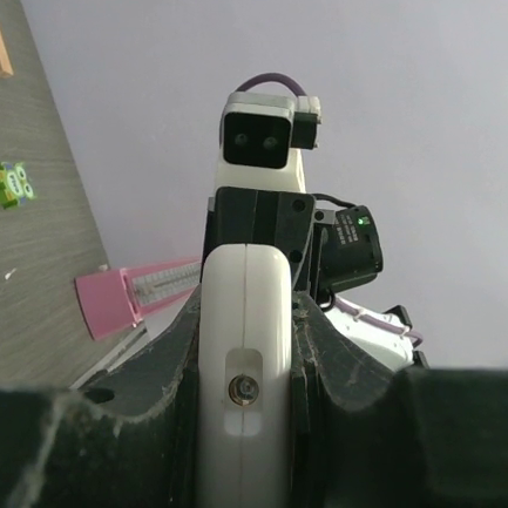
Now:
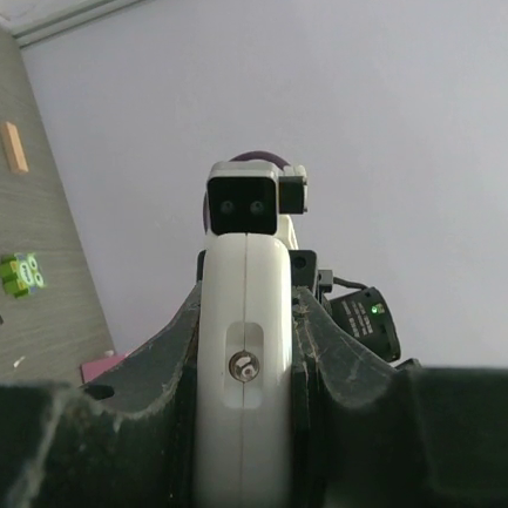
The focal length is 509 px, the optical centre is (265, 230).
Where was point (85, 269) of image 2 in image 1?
[76, 181]
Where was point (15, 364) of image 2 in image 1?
[7, 276]
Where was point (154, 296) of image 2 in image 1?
[148, 211]
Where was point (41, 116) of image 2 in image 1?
[25, 14]
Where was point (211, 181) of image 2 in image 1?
moved
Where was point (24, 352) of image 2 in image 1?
[15, 264]
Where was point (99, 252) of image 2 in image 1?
[91, 164]
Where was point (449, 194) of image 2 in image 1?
[459, 114]
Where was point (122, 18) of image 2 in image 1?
out of view
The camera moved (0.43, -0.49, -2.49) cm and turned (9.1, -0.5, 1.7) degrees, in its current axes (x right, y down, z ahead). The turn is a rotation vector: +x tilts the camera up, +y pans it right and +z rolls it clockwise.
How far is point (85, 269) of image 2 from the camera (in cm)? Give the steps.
Same point in image 1: (76, 181)
Lens distortion: small
With the camera's turn undone = (76, 181) rotated by (-9.1, 0.5, -1.7) degrees = (81, 268)
Shift in x = 81 - 85 = -4 px, too small to triangulate
Depth ~ 86.2 cm
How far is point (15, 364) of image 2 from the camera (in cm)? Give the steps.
Same point in image 1: (7, 276)
Lens distortion: small
With the camera's turn undone = (7, 276) rotated by (-9.1, 0.5, -1.7) degrees = (8, 367)
Shift in x = 8 - 15 = -7 px, too small to triangulate
Depth ~ 57.9 cm
